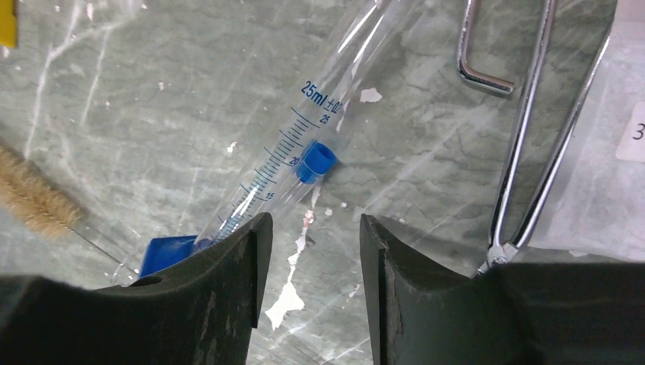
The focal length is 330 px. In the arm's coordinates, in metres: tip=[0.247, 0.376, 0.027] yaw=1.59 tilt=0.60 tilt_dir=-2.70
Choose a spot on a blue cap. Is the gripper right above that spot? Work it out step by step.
Blue cap: at (316, 163)
Where the gripper would land: (326, 207)
Offset right in the picture ≈ -0.001 m
Offset up in the picture ≈ 0.026 m
Picture right, in the arm's axes = (cos(yaw), sin(yaw)) = (cos(1.59), sin(1.59)) = (-0.019, 1.000)
Picture up, in the arm's axes = (-sin(yaw), cos(yaw)) = (-1.000, -0.019)
Move = offset right × picture right + offset up × picture up = -0.001 × (-0.019, 1.000) + 0.026 × (-1.000, -0.019) = (-0.026, -0.001) m
Goal = tip + move = (0.247, 0.376) + (-0.026, -0.001) = (0.221, 0.375) m
Length of the move = √((-0.026)² + (-0.001)²) = 0.026 m
Lined up (within 0.02 m)? 0.026 ≥ 0.02, so no
